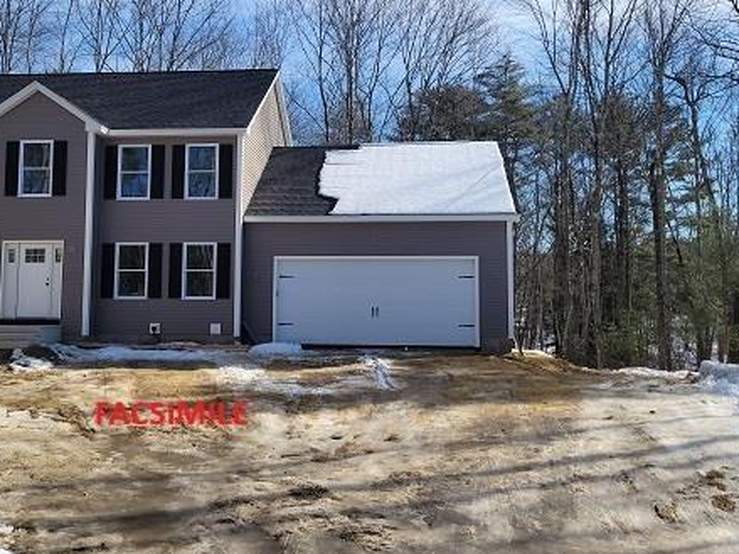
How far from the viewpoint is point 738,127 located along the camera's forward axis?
31.2 m

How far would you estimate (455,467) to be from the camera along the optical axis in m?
7.68

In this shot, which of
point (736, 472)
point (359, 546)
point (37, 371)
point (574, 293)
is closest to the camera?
point (359, 546)

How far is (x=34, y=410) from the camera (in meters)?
10.1

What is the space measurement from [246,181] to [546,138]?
1576 cm

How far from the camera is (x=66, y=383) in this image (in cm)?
1254

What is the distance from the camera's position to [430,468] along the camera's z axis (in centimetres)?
763

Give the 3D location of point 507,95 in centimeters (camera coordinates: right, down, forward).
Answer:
(575, -759, 3412)

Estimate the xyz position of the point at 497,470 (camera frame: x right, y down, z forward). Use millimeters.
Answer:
(1164, 1762, 7545)

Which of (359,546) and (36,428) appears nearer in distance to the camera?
(359,546)

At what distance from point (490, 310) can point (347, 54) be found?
1761 cm

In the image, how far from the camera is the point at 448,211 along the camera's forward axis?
18.6m

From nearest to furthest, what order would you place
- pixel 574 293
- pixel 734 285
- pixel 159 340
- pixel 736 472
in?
1. pixel 736 472
2. pixel 159 340
3. pixel 734 285
4. pixel 574 293

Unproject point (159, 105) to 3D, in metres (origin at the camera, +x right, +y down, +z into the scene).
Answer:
(-5.23, -4.27, 20.14)

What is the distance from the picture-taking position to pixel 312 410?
35.3ft

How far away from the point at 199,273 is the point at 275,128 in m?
6.47

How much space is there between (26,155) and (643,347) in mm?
19358

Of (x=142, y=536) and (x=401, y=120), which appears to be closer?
(x=142, y=536)

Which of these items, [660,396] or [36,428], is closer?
[36,428]

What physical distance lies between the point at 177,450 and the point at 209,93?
14294mm

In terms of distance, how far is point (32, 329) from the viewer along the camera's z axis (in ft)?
57.1

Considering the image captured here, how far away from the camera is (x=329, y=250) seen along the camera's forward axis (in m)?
18.9

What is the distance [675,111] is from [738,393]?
19365mm
